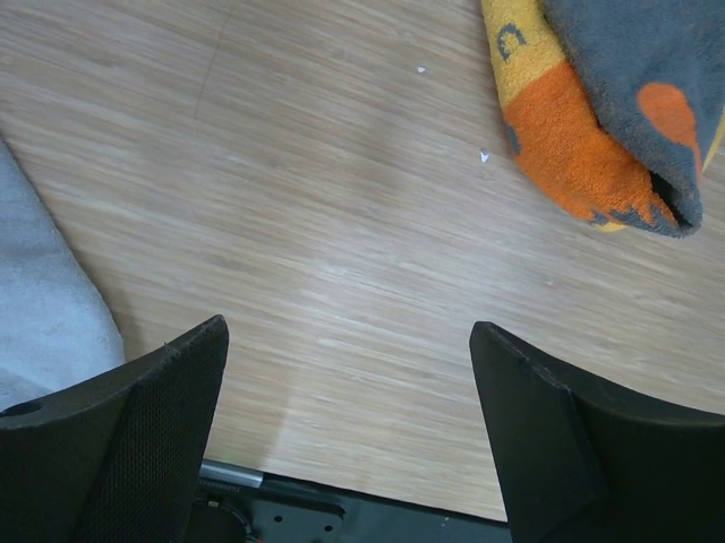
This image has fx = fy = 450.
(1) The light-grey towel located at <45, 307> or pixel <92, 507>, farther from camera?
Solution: The light-grey towel located at <45, 307>.
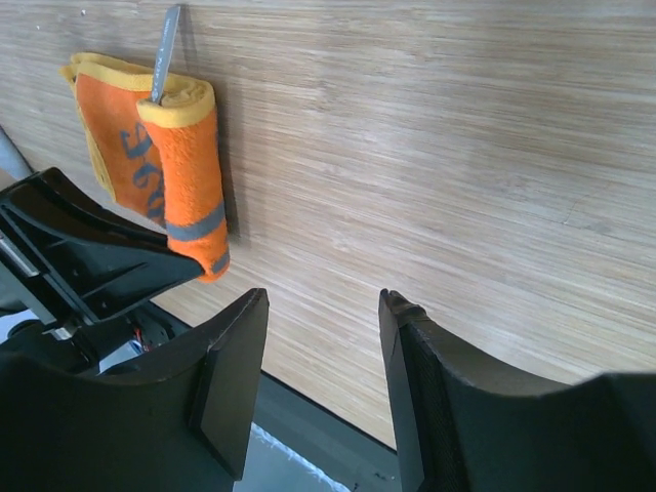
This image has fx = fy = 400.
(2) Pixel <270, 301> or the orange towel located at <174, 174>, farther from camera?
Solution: Pixel <270, 301>.
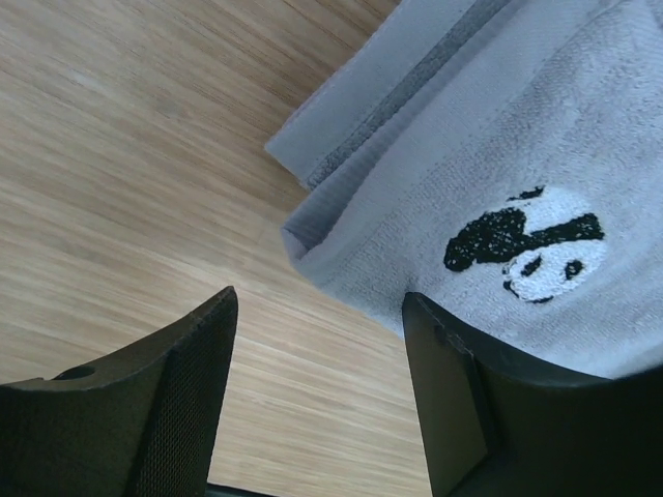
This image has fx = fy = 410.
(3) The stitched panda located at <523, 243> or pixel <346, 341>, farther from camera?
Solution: Pixel <346, 341>.
